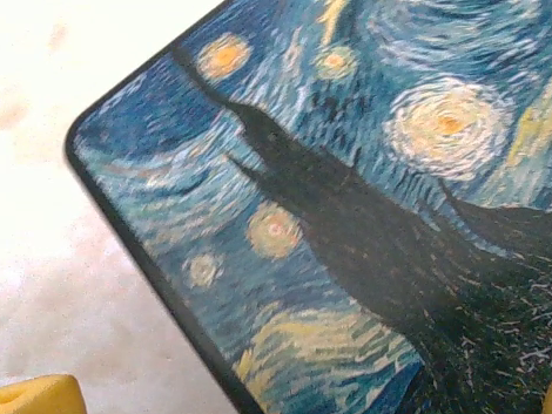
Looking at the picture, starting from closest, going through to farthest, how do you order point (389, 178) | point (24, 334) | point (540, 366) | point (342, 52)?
point (540, 366), point (389, 178), point (342, 52), point (24, 334)

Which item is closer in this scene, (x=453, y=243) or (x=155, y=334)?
(x=453, y=243)

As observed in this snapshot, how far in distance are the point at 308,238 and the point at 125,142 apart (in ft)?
0.229

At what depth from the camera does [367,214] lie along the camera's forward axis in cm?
11.3

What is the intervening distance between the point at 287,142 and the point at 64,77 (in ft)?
0.727

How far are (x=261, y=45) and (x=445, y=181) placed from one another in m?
0.075

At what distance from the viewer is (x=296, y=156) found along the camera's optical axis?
0.126 metres

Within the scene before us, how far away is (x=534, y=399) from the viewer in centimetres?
8.8

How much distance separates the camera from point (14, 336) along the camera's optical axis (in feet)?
0.755

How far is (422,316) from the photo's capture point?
9.9 centimetres

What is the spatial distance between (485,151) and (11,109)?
0.286 m

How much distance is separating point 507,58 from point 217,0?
0.211 m

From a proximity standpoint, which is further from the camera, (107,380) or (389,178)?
(107,380)

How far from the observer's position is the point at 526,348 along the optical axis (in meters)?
0.091

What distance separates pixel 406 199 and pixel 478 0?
6.6 cm

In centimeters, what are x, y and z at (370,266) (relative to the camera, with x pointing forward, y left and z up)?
(10.7, -2.2, -1.4)

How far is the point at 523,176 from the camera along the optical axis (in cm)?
10.7

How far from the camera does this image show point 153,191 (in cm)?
13.7

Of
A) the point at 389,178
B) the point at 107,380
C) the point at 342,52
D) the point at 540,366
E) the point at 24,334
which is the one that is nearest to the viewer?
the point at 540,366

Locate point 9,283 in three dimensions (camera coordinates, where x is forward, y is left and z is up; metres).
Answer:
(0.243, 0.136, -0.039)

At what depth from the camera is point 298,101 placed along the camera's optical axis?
13.3cm

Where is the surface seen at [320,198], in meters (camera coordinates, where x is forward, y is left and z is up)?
(0.118, -0.011, 0.002)

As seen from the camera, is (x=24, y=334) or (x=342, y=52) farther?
(x=24, y=334)
